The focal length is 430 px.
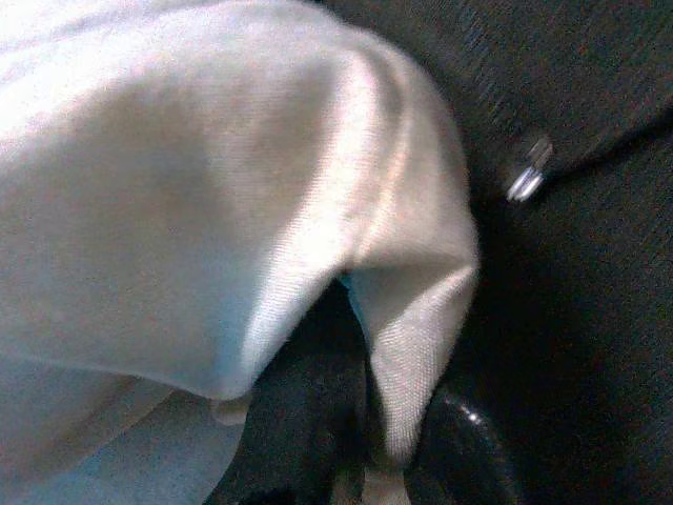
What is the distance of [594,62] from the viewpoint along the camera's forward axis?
6.9cm

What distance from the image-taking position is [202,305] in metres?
0.060

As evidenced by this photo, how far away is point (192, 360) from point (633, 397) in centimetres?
7.8

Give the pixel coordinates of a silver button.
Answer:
[530,168]

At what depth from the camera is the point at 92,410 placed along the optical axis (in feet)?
0.261

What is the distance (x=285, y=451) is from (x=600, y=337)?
63 mm

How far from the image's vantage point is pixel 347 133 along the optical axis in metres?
0.058

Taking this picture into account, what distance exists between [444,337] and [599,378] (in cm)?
4.1

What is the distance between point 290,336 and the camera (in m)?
0.062

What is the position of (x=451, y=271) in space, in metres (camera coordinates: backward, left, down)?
(-0.061, -0.016, 0.003)

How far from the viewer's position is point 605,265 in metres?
0.079

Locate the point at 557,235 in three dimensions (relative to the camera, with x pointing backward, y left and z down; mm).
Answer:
(-82, -42, -3)

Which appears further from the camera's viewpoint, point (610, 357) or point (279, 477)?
point (610, 357)

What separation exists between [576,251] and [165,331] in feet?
0.240

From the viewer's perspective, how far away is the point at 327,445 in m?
0.057

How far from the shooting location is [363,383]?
0.064 m
